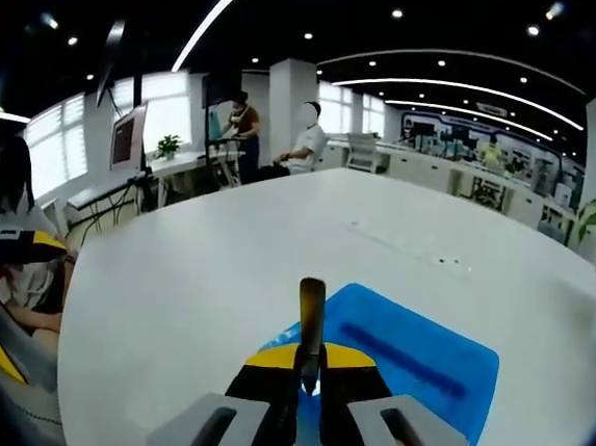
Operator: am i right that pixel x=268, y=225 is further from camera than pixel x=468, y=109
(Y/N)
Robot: N
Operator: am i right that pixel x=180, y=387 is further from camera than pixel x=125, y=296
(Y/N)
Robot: N
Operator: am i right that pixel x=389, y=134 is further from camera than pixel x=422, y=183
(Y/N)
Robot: Y
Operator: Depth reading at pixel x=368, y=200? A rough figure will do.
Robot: 62 cm
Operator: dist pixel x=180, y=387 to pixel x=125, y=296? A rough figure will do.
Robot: 18 cm
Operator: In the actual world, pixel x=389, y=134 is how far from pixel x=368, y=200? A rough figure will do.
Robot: 552 cm
